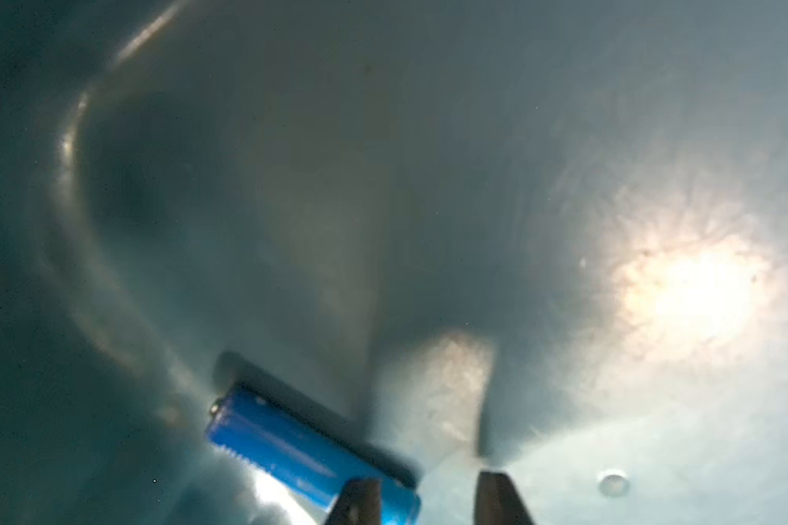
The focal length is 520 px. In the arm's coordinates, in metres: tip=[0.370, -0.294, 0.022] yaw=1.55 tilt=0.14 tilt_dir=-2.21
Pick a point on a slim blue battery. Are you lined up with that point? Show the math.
Slim blue battery: pixel (255, 431)
Going straight down, the gripper lands at: (439, 451)
Error right in the image: about -0.036 m
Error up in the image: about 0.006 m
Image right, in the arm's axes = (cos(yaw), sin(yaw)) = (cos(1.55), sin(1.55)) = (0.021, 1.000)
Image up, in the arm's axes = (-sin(yaw), cos(yaw)) = (-1.000, 0.021)
Move = error right * image right + error up * image up = -0.036 * (0.021, 1.000) + 0.006 * (-1.000, 0.021) = (-0.007, -0.036) m
Target = tip + move = (0.370, -0.294) + (-0.007, -0.036) = (0.363, -0.330) m
Length of the move = sqrt((-0.007)^2 + (-0.036)^2) = 0.037 m
Lined up (within 0.02 m)? 0.037 >= 0.02, so no
